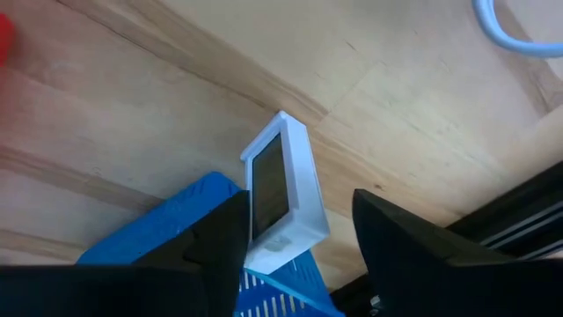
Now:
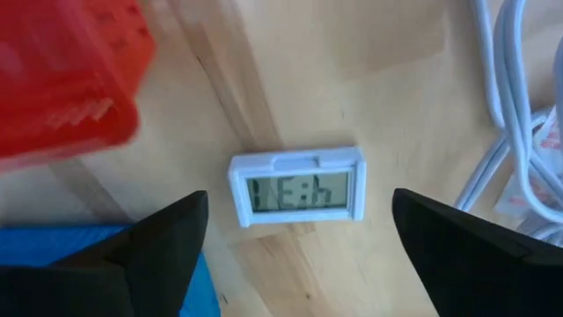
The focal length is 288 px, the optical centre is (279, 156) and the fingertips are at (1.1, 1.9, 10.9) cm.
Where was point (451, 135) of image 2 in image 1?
out of view
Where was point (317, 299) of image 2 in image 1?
[391, 187]
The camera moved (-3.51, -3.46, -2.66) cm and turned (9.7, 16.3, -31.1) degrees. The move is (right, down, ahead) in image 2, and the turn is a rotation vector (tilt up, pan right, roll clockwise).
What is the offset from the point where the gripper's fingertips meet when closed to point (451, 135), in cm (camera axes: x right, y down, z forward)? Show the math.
Match in image 1: out of view, so can't triangulate
Depth ~ 14.2 cm
Right of the camera = (x - centre x) * depth / focal length = (451 - 279) * 14.2 / 288 = 8.5 cm
Down from the camera = (y - centre y) * depth / focal length = (135 - 156) * 14.2 / 288 = -1.0 cm
Offset = (right, down, depth) - fingertips = (8.5, -1.0, 14.2) - (1.1, 1.9, 10.9) = (7.4, -2.9, 3.3) cm
Between the fingers? no
